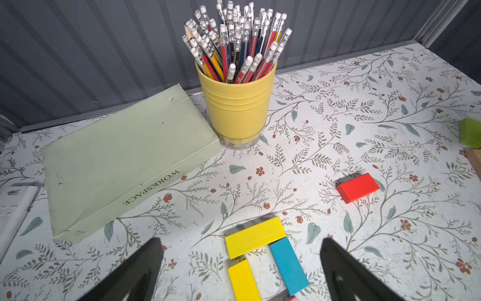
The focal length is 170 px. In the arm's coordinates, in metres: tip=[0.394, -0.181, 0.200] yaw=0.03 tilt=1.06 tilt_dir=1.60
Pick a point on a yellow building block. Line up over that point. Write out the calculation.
Yellow building block: pixel (256, 236)
Where the gripper would land: (240, 260)
Offset right in the picture: about 0.024 m
Offset up in the picture: about 0.028 m
Picture right, in the arm's axes = (cos(yaw), sin(yaw)) = (cos(0.03), sin(0.03)) = (1.000, 0.030)
Picture up, in the arm's axes = (-sin(yaw), cos(yaw)) = (-0.030, 1.000)
Move = offset right * picture right + offset up * picture up = 0.024 * (1.000, 0.030) + 0.028 * (-0.030, 1.000) = (0.023, 0.029) m
Goal = tip + move = (0.394, -0.181) + (0.023, 0.029) = (0.417, -0.152) m
Distance to move = sqrt(0.023^2 + 0.029^2) = 0.037 m
Already lined up (within 0.02 m)? 0.037 >= 0.02, so no
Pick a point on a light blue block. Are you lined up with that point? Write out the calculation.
Light blue block: pixel (294, 278)
Where the gripper would land: (240, 260)
Offset right in the picture: about 0.072 m
Offset up in the picture: about -0.019 m
Picture right, in the arm's axes = (cos(yaw), sin(yaw)) = (cos(0.03), sin(0.03)) = (1.000, 0.030)
Picture up, in the arm's axes = (-sin(yaw), cos(yaw)) = (-0.030, 1.000)
Move = offset right * picture right + offset up * picture up = 0.072 * (1.000, 0.030) + (-0.019) * (-0.030, 1.000) = (0.073, -0.017) m
Goal = tip + move = (0.394, -0.181) + (0.073, -0.017) = (0.467, -0.198) m
Distance to move = sqrt(0.073^2 + (-0.017)^2) = 0.075 m
Lined up (within 0.02 m)? 0.075 >= 0.02, so no
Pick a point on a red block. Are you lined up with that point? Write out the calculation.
Red block: pixel (363, 185)
Where the gripper would land: (240, 260)
Offset right in the picture: about 0.210 m
Offset up in the picture: about 0.101 m
Picture right, in the arm's axes = (cos(yaw), sin(yaw)) = (cos(0.03), sin(0.03)) = (1.000, 0.030)
Picture up, in the arm's axes = (-sin(yaw), cos(yaw)) = (-0.030, 1.000)
Move = offset right * picture right + offset up * picture up = 0.210 * (1.000, 0.030) + 0.101 * (-0.030, 1.000) = (0.207, 0.107) m
Goal = tip + move = (0.394, -0.181) + (0.207, 0.107) = (0.601, -0.074) m
Distance to move = sqrt(0.207^2 + 0.107^2) = 0.233 m
Lined up (within 0.02 m)? 0.233 >= 0.02, so no
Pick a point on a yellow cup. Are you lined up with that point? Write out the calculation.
Yellow cup: pixel (238, 103)
Where the gripper would land: (240, 260)
Offset right in the picture: about -0.003 m
Offset up in the picture: about 0.168 m
Picture right, in the arm's axes = (cos(yaw), sin(yaw)) = (cos(0.03), sin(0.03)) = (1.000, 0.030)
Picture up, in the arm's axes = (-sin(yaw), cos(yaw)) = (-0.030, 1.000)
Move = offset right * picture right + offset up * picture up = -0.003 * (1.000, 0.030) + 0.168 * (-0.030, 1.000) = (-0.008, 0.168) m
Goal = tip + move = (0.394, -0.181) + (-0.008, 0.168) = (0.386, -0.013) m
Distance to move = sqrt((-0.008)^2 + 0.168^2) = 0.168 m
Lined up (within 0.02 m)? 0.168 >= 0.02, so no
